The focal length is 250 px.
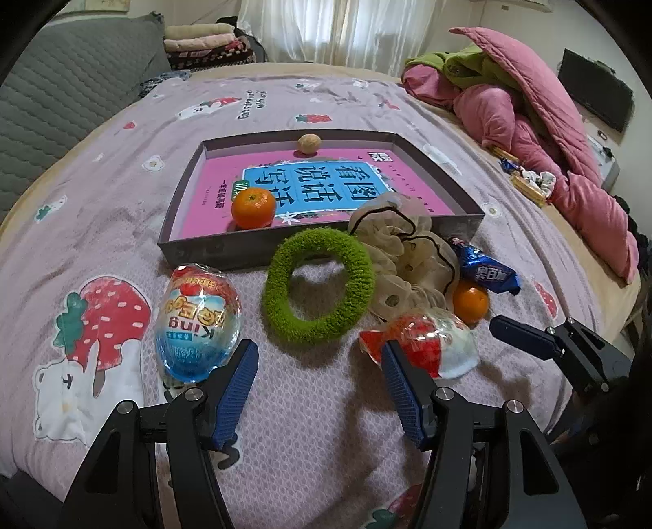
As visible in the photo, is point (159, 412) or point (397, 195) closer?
point (159, 412)

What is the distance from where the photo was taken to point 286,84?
59.6 cm

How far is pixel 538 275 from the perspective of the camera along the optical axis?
231 mm

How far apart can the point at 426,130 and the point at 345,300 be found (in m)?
0.542

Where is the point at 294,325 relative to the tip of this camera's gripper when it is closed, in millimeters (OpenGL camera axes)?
(-17, 6, -22)

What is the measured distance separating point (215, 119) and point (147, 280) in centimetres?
40.8

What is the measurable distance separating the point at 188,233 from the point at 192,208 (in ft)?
0.141

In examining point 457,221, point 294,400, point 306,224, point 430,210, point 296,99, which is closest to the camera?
point 294,400

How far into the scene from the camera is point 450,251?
0.573 ft

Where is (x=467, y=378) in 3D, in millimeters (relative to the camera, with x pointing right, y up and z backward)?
(106, -73, -152)

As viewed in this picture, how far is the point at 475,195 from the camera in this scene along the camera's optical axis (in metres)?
0.318

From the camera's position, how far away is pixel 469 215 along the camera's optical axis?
0.681ft

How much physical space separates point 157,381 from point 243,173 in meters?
0.253

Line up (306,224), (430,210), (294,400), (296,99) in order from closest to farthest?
(294,400)
(306,224)
(430,210)
(296,99)

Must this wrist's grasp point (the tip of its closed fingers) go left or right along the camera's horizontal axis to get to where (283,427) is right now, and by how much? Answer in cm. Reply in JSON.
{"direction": "left", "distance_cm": 2.3}

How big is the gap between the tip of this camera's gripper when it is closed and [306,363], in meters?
0.033

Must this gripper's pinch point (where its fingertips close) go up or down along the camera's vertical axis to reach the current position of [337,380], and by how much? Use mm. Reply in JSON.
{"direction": "down", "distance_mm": 29}

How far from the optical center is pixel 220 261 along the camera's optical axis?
0.184 metres

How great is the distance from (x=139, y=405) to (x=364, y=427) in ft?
0.474

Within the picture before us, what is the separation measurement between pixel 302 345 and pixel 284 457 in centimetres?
7.4

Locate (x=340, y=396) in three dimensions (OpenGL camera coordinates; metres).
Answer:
(0.011, -0.072, -0.143)

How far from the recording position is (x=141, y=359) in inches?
5.25

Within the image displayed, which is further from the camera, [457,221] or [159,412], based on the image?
[457,221]

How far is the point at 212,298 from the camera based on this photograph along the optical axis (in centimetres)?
13.1

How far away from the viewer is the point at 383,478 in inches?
4.40

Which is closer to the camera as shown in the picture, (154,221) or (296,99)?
(154,221)

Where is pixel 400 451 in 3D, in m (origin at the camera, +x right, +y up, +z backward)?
(0.048, -0.105, -0.121)
